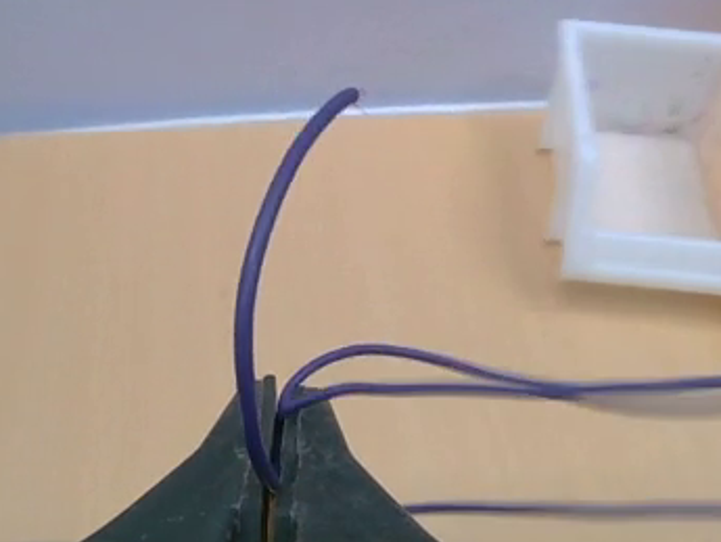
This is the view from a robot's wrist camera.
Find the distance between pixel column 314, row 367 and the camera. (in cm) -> 43.3
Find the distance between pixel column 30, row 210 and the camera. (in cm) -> 50.7
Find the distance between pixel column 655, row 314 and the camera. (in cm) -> 47.6
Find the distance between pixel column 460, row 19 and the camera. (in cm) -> 55.7
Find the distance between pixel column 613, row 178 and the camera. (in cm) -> 55.3
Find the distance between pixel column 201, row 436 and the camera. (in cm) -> 40.3
